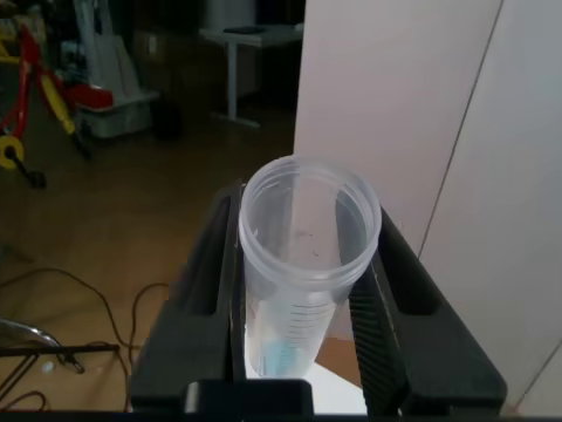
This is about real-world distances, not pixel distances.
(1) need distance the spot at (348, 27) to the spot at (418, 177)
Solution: Around 0.42 m, point to point.
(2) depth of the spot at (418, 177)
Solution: Around 1.03 m.
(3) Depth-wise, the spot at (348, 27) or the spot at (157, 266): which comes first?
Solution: The spot at (348, 27) is nearer.
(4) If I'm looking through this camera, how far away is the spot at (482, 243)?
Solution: It's 1.04 m away.
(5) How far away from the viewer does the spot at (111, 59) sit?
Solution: 2.53 m.
